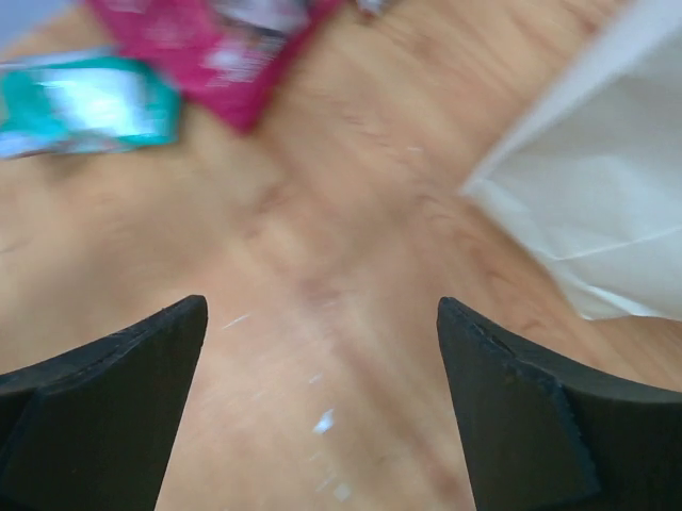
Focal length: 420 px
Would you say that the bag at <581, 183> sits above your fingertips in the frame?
Yes.
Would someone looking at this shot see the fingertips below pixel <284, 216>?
Yes.
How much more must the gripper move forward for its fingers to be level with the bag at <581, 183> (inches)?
Around 2.0 in to go.
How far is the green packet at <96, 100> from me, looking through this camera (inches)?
About 12.9 in.
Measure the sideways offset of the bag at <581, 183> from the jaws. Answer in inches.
Maybe 4.2 in right.
